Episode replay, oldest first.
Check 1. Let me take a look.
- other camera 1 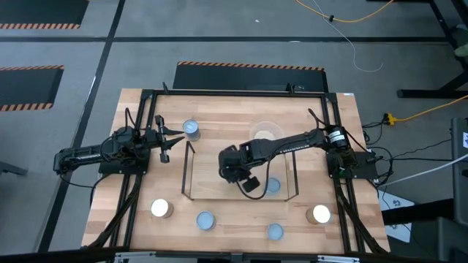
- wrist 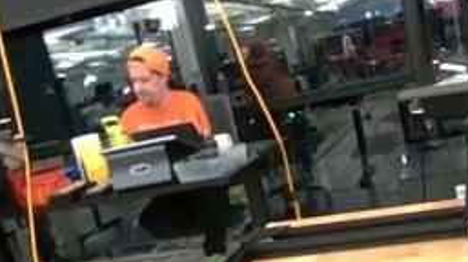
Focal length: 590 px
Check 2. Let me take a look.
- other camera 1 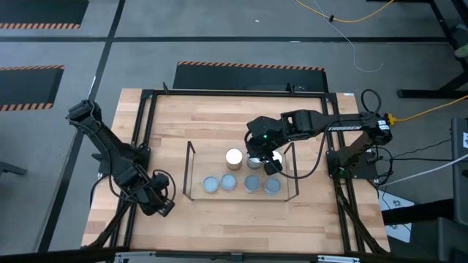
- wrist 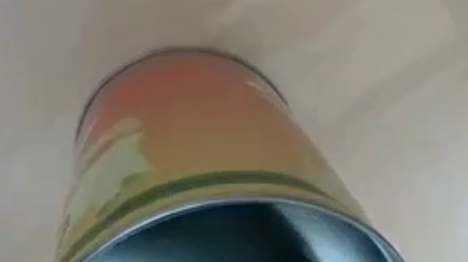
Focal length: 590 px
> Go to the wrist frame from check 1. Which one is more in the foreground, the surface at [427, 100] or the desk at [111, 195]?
the surface at [427, 100]
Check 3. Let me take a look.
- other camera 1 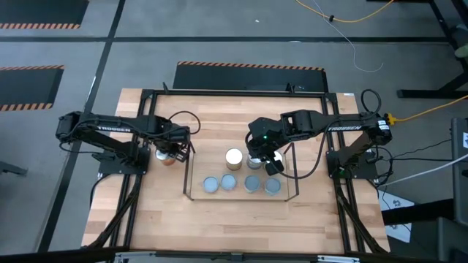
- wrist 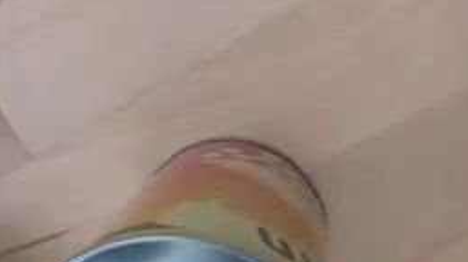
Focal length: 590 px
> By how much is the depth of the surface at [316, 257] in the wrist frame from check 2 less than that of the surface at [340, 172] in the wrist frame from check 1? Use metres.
3.43 m
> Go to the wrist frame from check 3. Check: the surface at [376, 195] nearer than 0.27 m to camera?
yep
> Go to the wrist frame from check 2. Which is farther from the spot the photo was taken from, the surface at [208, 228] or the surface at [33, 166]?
the surface at [33, 166]
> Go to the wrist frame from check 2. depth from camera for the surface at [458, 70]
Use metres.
0.18 m
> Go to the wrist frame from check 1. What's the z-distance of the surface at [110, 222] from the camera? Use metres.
4.07 m
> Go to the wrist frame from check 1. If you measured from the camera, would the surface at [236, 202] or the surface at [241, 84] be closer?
the surface at [236, 202]
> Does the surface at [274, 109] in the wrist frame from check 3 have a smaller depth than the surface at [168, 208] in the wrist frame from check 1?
yep
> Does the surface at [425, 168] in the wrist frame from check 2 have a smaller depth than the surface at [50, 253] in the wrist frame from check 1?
yep
